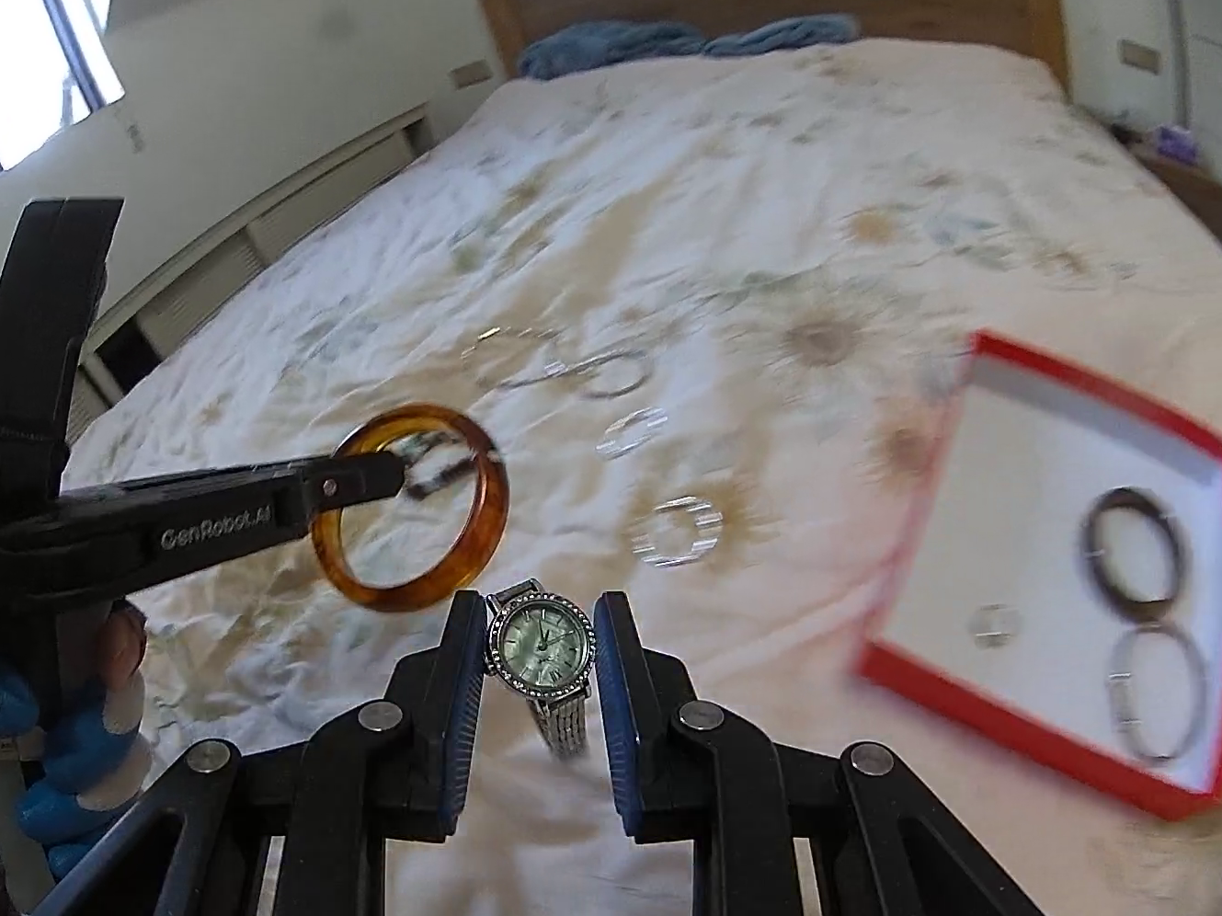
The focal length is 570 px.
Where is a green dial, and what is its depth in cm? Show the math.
Location: (543, 646)
Opposite edges: (526, 684), (563, 609)
Apparent size = sqrt((563 - 526)^2 + (684 - 609)^2) = 84 px
Real size: about 1.7 cm
Depth = focal length * real size / apparent size = 570 * 1.7 / 84 = 11.5 cm
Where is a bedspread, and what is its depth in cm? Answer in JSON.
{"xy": [799, 232], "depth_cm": 45.5}
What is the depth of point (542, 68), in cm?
125.8
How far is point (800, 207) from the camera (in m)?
0.490
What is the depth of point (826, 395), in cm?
30.9
